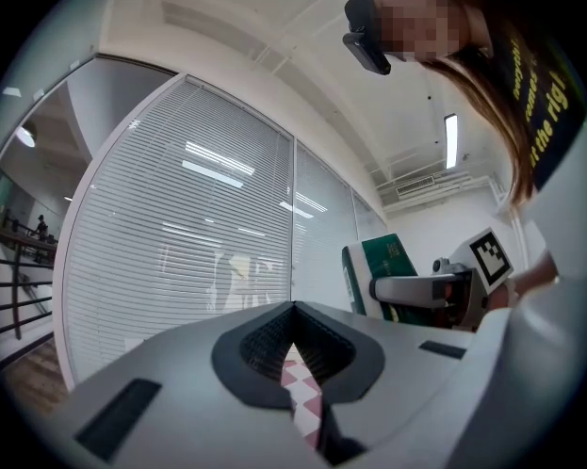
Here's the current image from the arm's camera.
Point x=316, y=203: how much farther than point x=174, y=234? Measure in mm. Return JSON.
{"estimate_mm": 696}
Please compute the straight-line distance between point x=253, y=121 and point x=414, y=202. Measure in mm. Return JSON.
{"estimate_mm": 3758}
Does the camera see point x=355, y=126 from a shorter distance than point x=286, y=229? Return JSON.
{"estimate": false}
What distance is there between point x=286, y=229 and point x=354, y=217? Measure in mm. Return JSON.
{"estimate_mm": 1207}
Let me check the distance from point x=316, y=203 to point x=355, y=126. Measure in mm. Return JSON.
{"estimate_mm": 1825}
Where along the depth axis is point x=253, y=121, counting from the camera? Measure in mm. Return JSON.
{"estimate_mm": 922}
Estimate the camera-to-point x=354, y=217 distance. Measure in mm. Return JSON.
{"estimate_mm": 1751}
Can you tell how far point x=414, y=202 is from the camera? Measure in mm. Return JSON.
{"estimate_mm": 2811}
